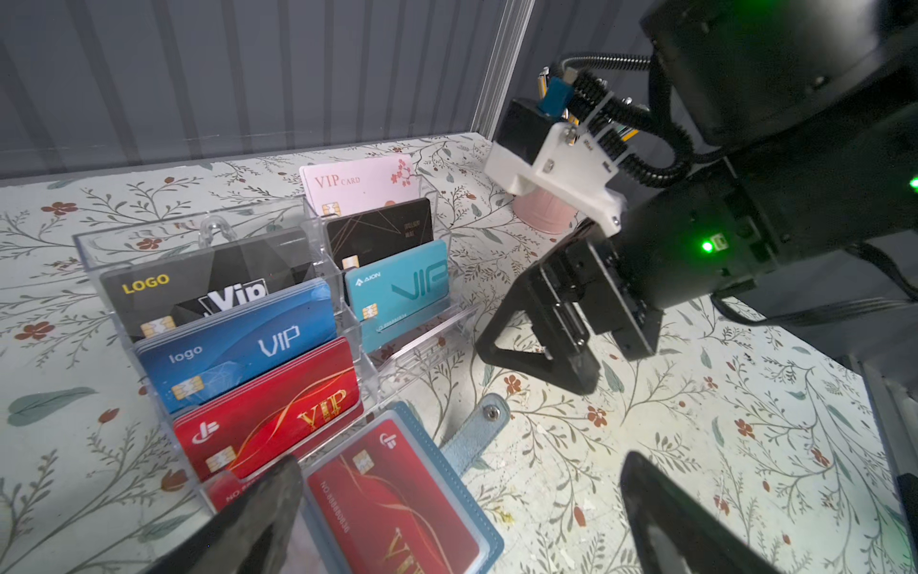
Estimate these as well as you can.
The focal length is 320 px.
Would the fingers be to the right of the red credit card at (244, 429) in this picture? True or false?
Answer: True.
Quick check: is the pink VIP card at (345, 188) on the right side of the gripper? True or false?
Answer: False.
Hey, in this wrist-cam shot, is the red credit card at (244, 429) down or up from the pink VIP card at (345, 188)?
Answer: Down.
